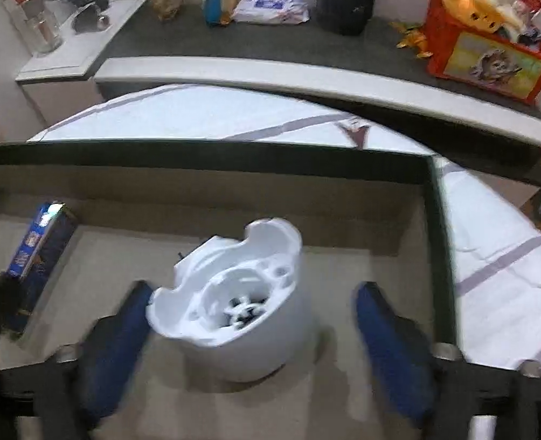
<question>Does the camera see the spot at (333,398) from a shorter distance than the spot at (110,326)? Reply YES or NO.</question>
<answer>NO.</answer>
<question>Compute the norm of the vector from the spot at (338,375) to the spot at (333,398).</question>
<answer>roughly 0.011 metres</answer>
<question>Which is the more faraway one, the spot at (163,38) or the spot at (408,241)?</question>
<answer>The spot at (163,38) is further.</answer>
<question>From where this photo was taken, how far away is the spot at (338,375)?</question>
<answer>Around 0.136 metres.</answer>
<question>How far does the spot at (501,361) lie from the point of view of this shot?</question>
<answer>Roughly 0.130 metres from the viewpoint.</answer>
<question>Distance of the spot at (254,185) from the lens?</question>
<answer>About 0.146 metres from the camera.</answer>
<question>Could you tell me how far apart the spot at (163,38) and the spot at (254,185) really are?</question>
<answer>About 0.797 metres apart.</answer>
